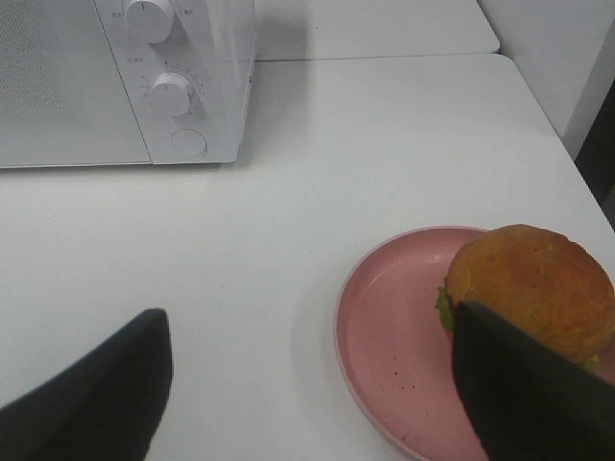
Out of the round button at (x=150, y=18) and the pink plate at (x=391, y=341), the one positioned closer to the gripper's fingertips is the pink plate.
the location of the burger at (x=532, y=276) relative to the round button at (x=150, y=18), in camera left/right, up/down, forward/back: 258 mm to the right, 192 mm down and 99 mm back
